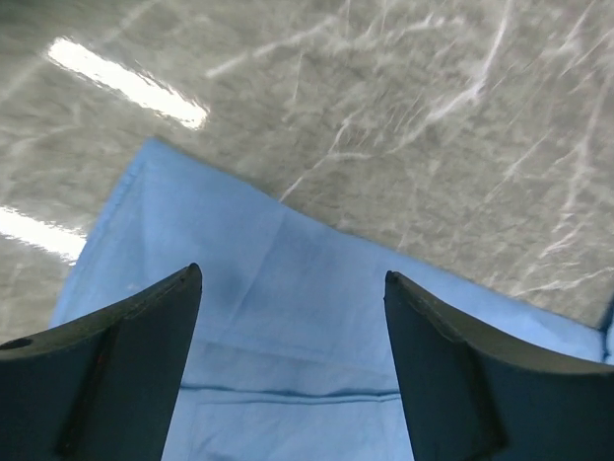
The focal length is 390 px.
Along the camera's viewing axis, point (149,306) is 4.0 inches out.
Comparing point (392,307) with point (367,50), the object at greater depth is point (367,50).
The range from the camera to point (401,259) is 10.5 inches.
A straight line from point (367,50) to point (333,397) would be 9.0 inches long.
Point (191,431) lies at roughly 9.4 inches from the camera.
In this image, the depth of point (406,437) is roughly 11.5 inches.
